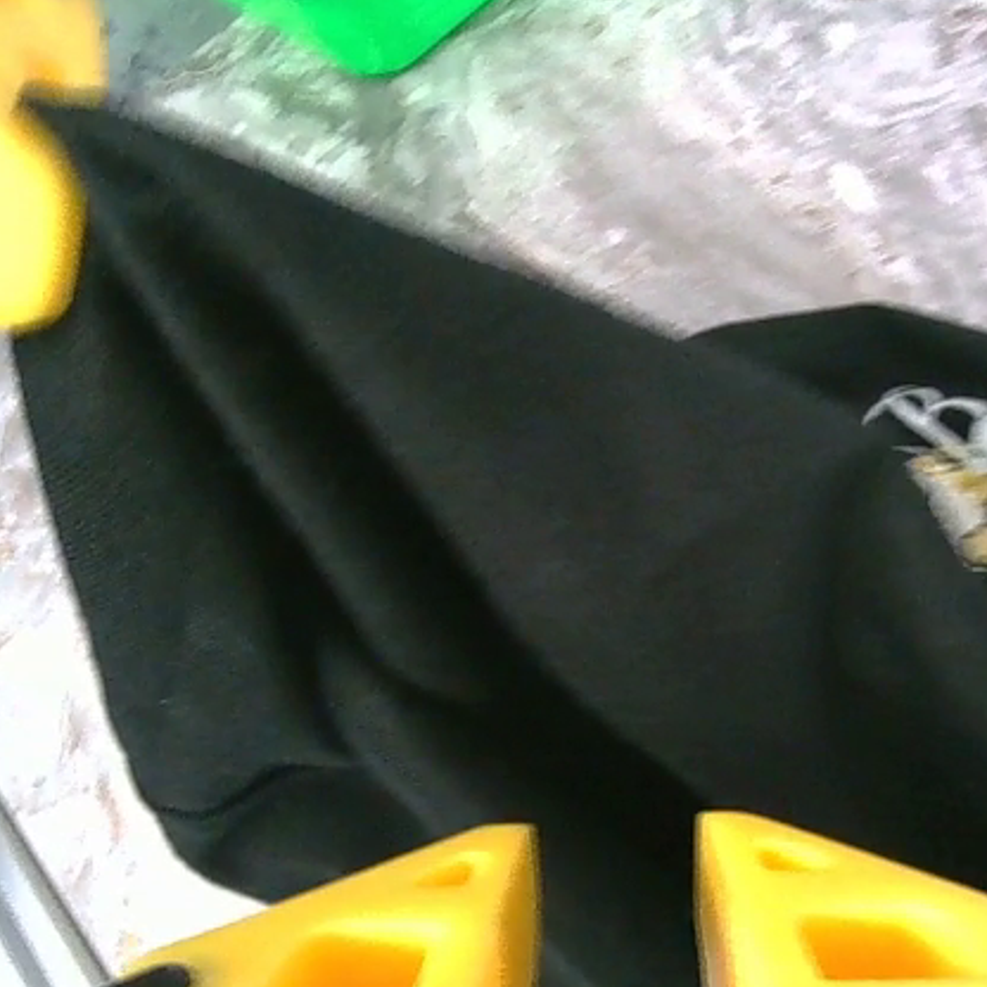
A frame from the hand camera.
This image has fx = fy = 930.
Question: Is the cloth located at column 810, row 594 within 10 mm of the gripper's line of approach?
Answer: Nope.

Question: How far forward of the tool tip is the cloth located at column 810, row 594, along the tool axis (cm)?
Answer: 3.3 cm.

